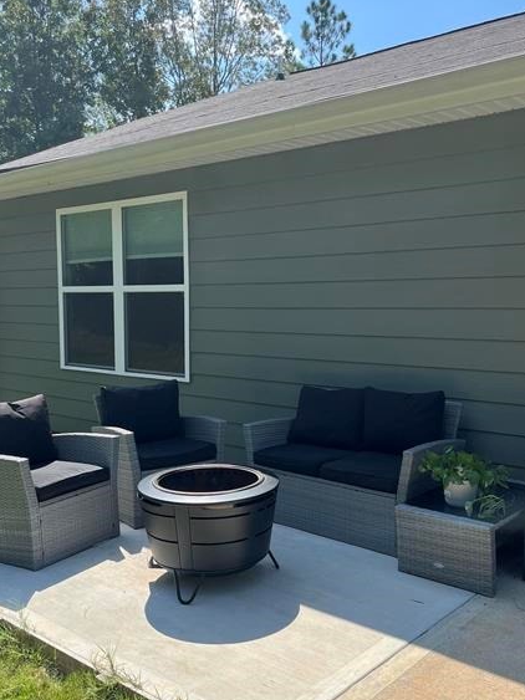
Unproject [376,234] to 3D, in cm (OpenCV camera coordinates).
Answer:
(72, -73, 444)

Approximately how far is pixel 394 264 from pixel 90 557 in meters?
2.50

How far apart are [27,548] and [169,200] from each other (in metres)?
3.09

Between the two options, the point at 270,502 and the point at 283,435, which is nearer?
the point at 270,502

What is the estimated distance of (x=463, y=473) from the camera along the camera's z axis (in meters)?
3.46

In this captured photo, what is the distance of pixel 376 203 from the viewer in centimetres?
443

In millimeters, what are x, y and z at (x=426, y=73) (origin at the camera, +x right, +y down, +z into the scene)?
(874, -1470, 3789)

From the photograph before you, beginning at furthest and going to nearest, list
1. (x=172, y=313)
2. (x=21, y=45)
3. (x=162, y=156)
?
(x=21, y=45)
(x=172, y=313)
(x=162, y=156)

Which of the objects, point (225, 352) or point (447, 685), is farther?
point (225, 352)

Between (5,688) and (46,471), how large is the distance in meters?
1.50

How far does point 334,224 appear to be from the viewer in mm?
4650

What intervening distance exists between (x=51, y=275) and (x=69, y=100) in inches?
887

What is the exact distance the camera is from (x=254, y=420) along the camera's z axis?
522 centimetres

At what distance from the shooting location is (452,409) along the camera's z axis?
13.2 ft

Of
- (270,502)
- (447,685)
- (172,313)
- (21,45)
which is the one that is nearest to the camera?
(447,685)

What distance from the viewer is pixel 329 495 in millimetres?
3928

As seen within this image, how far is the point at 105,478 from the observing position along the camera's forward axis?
3.95m

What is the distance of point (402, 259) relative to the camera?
14.2 feet

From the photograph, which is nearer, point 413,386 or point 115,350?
point 413,386

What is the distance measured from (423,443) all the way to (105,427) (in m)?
2.00

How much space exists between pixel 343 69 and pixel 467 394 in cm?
339

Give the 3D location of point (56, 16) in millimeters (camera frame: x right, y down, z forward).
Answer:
(-7761, -12545, 27177)

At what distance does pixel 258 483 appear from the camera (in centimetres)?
333
